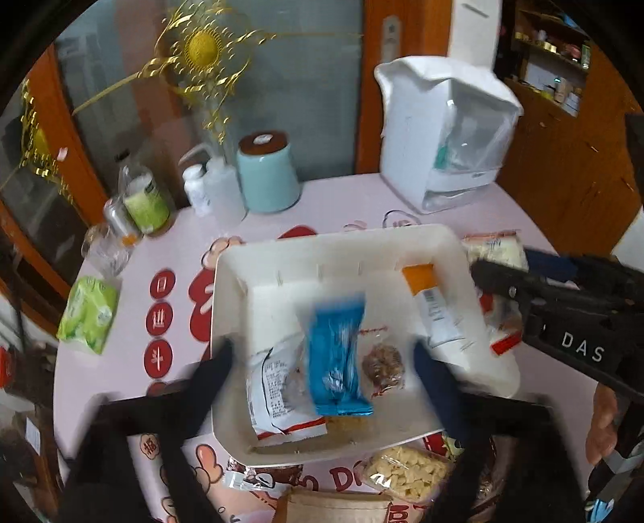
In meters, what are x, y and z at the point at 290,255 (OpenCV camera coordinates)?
(-0.037, -0.022, 0.311)

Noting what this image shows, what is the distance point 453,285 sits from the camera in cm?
30.8

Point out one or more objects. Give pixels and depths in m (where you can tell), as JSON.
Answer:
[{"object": "white organiser box", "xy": [443, 141]}, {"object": "glass", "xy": [105, 250]}, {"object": "white tray", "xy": [282, 250], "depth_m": 0.301}, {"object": "orange-topped white packet", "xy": [433, 310], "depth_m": 0.306}, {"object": "green-labelled bottle", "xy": [145, 201], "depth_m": 0.353}, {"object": "white printed packet", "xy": [278, 386], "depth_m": 0.224}]

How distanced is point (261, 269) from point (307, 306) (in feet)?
0.261

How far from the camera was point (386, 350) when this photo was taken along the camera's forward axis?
0.271 metres

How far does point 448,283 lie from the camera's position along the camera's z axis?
0.320 meters

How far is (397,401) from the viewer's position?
0.840 ft

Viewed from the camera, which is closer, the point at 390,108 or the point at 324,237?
the point at 324,237

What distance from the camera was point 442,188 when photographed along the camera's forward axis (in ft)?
1.232

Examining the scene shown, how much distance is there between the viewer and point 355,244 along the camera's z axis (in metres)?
0.315

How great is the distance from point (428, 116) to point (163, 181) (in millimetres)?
523

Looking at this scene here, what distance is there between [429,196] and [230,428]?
453mm

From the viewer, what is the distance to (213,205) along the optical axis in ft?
1.298

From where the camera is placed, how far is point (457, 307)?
29.9cm

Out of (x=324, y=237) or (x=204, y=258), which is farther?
(x=204, y=258)

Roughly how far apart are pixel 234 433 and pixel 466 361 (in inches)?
11.59

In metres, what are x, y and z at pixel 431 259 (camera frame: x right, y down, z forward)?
(0.170, -0.020, 0.351)

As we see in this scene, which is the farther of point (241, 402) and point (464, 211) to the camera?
point (464, 211)
